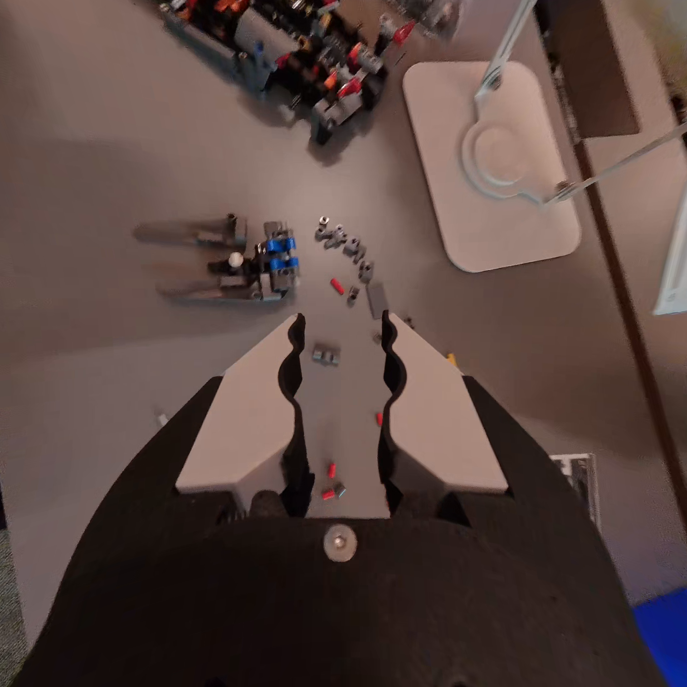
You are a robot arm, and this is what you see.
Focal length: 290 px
the spot at pixel (450, 478) observed depth ... 6 cm
Euclidean distance the spot at pixel (450, 478) to the spot at pixel (330, 412) ... 19 cm
the spot at pixel (0, 193) observed depth ... 22 cm
camera depth of the spot at pixel (111, 124) ... 24 cm
